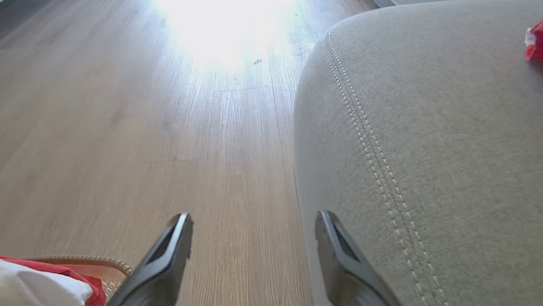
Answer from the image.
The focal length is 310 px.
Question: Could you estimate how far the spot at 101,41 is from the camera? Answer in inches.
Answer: 49.6 inches

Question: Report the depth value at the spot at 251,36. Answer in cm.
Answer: 118.0 centimetres

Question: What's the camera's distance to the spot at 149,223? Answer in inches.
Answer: 22.8 inches

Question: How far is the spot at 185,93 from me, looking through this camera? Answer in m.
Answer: 0.918 metres

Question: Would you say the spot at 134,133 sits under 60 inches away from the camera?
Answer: yes

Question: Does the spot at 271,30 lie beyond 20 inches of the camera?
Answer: yes

